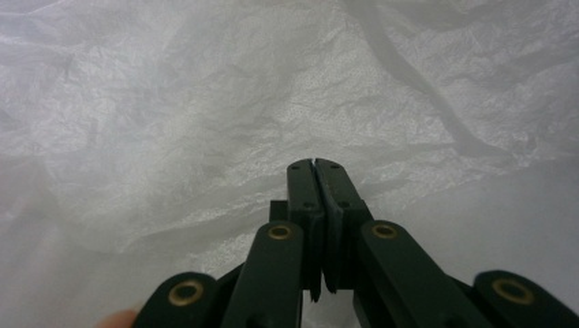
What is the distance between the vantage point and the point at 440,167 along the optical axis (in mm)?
112

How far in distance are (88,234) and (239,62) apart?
100 mm

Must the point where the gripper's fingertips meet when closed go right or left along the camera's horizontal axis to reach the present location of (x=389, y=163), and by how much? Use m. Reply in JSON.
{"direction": "right", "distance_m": 0.029}

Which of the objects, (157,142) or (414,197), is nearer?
(414,197)

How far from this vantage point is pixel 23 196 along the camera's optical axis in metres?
0.13

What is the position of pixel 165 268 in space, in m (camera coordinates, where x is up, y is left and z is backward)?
(-0.039, 0.046, -0.110)

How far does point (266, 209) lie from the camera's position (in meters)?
0.11

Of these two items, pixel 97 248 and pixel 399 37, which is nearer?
pixel 97 248

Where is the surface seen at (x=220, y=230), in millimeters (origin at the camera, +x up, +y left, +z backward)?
(-26, 26, -114)

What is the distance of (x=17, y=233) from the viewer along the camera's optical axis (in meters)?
0.12

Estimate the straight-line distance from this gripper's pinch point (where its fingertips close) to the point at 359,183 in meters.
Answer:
0.02

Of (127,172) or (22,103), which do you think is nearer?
(127,172)

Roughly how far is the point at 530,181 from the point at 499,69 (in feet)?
0.17

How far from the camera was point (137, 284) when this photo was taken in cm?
10.9

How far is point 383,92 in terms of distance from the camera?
0.13 m

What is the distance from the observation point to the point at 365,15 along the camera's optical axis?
14.6cm

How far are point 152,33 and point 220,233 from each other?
0.394ft

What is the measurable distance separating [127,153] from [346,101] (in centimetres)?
10.0

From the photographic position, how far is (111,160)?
133 mm

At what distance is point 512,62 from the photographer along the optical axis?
0.414 feet

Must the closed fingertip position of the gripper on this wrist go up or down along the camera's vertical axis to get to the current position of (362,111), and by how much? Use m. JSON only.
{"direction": "up", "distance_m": 0.029}

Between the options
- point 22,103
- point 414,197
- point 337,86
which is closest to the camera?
point 414,197

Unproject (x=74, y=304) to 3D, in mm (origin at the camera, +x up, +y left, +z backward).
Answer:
(-52, 79, -109)

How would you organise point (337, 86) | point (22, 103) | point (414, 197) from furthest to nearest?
point (22, 103) → point (337, 86) → point (414, 197)

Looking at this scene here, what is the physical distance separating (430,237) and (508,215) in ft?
0.09

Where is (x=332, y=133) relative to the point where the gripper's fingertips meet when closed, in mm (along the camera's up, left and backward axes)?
(19, -8, -12)
